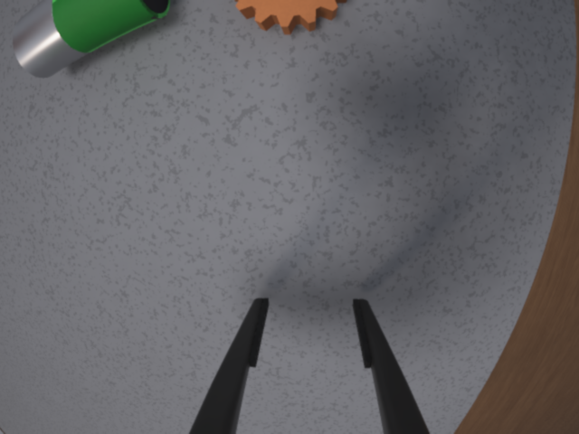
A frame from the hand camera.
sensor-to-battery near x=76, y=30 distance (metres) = 0.075
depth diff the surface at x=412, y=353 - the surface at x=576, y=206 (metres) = -0.555
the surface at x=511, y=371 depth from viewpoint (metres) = 0.959
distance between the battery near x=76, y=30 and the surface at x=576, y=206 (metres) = 1.202
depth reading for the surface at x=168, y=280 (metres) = 0.138
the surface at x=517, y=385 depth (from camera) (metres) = 0.996
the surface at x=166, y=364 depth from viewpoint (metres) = 0.161
